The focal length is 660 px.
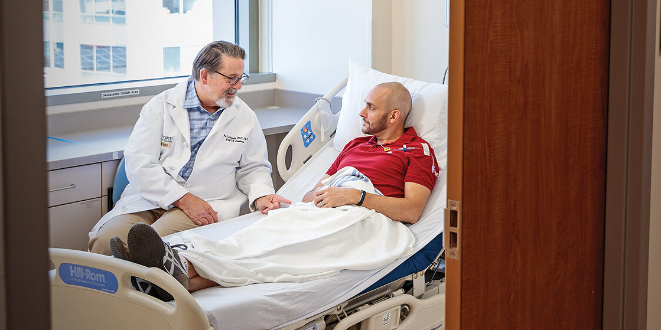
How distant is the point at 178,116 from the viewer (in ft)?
9.40

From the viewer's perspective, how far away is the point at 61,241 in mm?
2784

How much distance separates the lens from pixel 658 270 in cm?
170

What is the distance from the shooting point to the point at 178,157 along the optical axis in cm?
287

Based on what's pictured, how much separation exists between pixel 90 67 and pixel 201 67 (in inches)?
31.7

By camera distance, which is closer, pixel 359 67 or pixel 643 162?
pixel 643 162

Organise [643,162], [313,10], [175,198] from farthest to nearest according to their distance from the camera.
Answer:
[313,10] → [175,198] → [643,162]

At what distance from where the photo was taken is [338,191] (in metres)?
2.60

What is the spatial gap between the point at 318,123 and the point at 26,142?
260 cm

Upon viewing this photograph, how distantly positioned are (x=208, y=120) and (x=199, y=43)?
3.96ft

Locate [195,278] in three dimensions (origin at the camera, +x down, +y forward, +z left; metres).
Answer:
(0.36, 2.08, 0.43)

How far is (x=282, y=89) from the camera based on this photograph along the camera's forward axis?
14.0 ft

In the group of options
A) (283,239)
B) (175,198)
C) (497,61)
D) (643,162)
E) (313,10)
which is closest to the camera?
(497,61)

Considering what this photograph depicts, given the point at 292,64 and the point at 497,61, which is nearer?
the point at 497,61

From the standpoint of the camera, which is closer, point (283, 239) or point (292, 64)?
point (283, 239)

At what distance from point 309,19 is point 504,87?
286 cm

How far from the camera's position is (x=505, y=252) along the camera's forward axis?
4.33 feet

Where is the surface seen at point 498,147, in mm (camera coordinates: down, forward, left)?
(-34, 1256, -320)

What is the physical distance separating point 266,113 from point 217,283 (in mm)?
1920

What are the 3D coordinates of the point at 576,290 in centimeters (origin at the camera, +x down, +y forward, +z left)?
(30, 155, -58)

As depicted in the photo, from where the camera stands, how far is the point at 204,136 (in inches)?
114

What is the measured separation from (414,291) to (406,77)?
1.58 m

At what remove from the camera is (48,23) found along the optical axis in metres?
3.04
